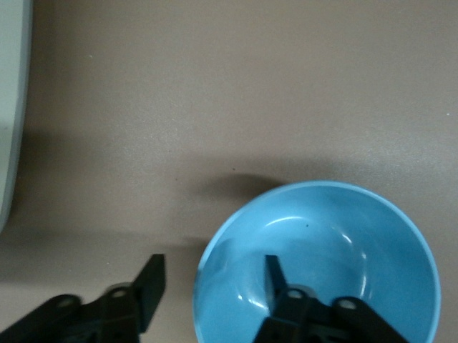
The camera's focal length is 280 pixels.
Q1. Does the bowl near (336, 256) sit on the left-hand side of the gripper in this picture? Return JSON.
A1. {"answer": false}

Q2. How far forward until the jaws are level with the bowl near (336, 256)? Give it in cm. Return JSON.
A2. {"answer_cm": 3}

